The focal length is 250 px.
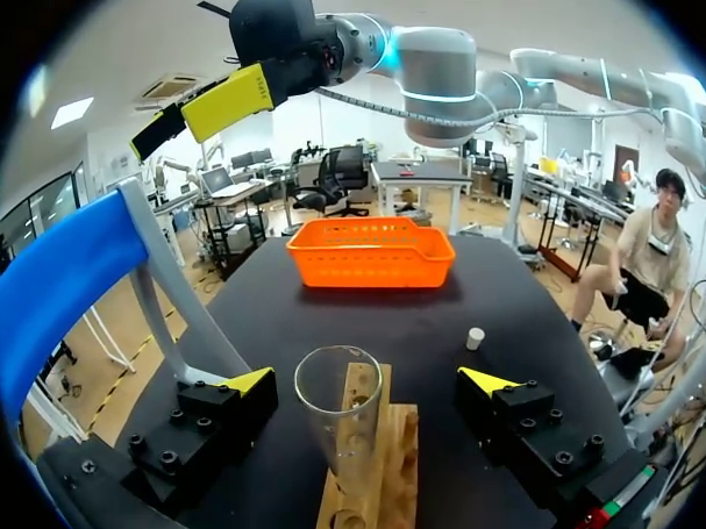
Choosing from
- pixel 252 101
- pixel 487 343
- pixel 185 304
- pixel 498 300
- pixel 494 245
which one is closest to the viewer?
pixel 252 101

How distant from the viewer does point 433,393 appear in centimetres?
24.7

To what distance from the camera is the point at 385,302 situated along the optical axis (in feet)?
1.337

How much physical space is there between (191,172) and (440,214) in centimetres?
316.6

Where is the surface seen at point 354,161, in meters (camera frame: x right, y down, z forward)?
(0.005, -1.340, 2.996)

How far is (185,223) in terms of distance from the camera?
401.2 centimetres

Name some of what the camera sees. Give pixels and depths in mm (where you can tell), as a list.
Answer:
- rack (375, 492): 105 mm
- clear glass test tube (339, 424)

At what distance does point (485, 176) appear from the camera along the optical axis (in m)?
3.844

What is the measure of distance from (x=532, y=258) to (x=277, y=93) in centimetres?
237.1

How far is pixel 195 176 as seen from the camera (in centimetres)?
207.7

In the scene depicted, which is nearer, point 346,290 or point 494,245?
point 346,290

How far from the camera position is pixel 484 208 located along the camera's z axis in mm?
3549

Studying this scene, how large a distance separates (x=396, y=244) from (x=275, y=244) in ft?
1.102

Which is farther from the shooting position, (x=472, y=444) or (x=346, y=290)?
(x=346, y=290)

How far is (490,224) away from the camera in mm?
2884

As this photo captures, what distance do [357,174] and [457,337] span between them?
2.993 metres

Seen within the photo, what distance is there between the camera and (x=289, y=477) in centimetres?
16.8

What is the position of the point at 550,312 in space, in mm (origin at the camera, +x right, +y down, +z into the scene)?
(357, 80, 335)
